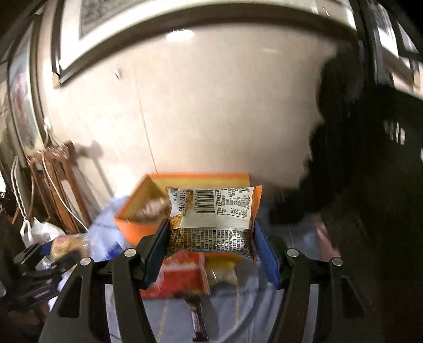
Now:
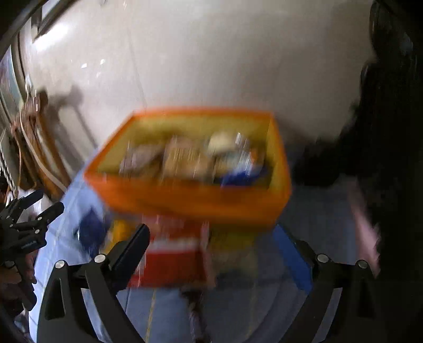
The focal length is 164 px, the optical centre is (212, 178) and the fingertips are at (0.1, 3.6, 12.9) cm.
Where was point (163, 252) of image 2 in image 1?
[173, 271]
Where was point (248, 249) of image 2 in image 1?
[233, 269]
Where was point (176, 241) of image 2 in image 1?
[182, 264]
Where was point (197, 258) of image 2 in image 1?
[197, 274]
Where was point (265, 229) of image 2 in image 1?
[244, 254]
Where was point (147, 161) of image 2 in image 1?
[158, 211]
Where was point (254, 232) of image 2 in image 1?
[236, 257]
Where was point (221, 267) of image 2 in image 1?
[214, 280]
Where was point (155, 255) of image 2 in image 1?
[168, 273]
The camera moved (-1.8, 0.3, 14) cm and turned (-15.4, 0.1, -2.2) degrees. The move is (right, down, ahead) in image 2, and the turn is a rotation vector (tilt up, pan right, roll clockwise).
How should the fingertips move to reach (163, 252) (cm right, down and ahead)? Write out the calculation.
In image 1: (173, 271)
Lens distortion: too large to triangulate
Estimated depth ~ 21.0 cm
Right of the camera ~ -7.1 cm
Down from the camera ~ 10.6 cm
From the fingertips = (right, down, depth) - fingertips = (-7.1, 10.6, 21.0) - (0.1, 3.6, 12.9) = (-7.2, 7.0, 8.1) cm
Between the fingers? no
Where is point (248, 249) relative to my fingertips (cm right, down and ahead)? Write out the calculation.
In image 1: (233, 269)
Lens distortion: too large to triangulate
Estimated depth ~ 22.8 cm
Right of the camera ~ 5.5 cm
Down from the camera ~ 10.7 cm
From the fingertips = (right, down, depth) - fingertips = (5.5, 10.7, 22.8) - (0.1, 3.6, 12.9) = (5.4, 7.1, 9.9) cm
Between the fingers? no
